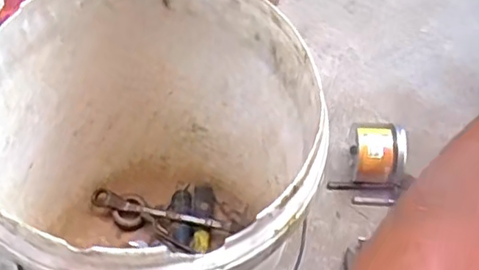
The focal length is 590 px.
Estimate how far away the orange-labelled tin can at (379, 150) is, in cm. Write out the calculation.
Edges: (379, 123), (379, 184)
Actual span ~ 8.4 cm
Span in the image = 184 - 123 = 61 px
Depth = focal length * actual span / span in the image = 590 * 8.4 / 61 = 81.2 cm
